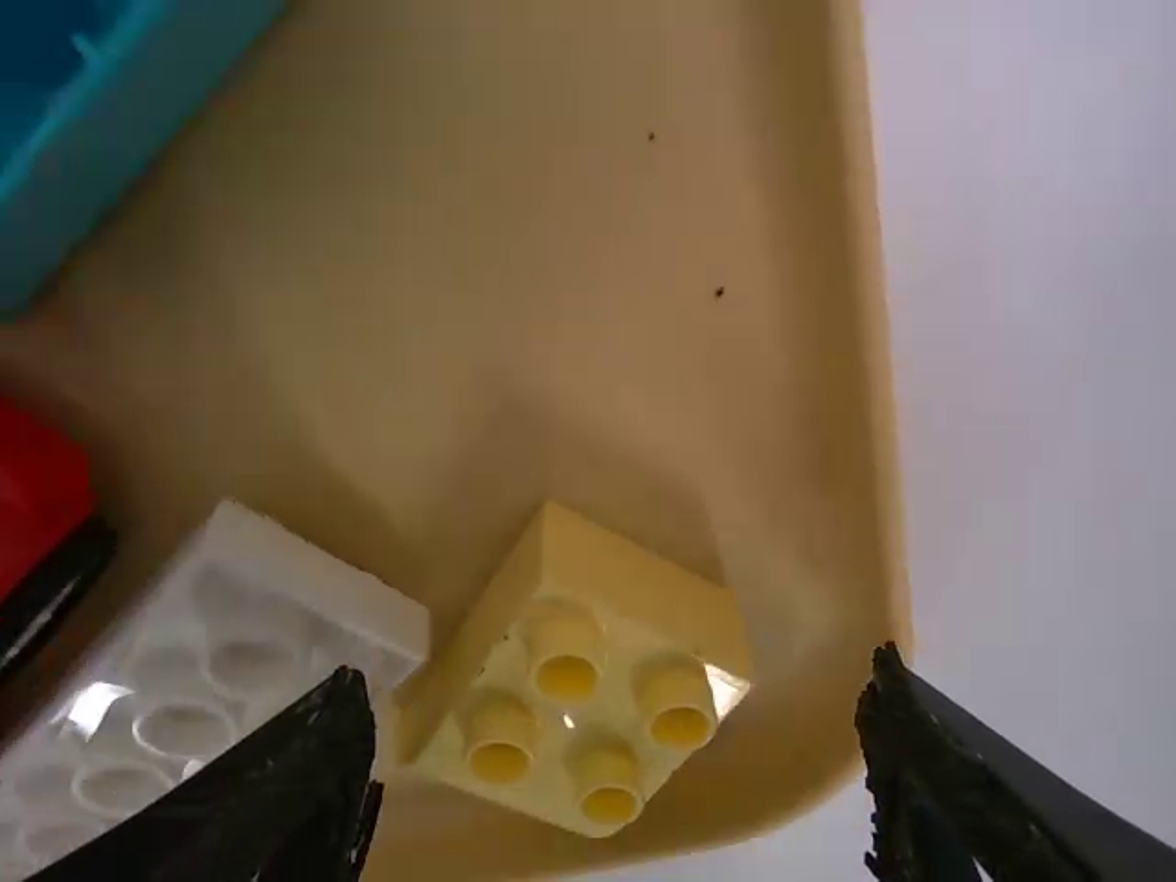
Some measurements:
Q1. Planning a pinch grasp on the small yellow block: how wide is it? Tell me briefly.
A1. Just about 0.036 metres.

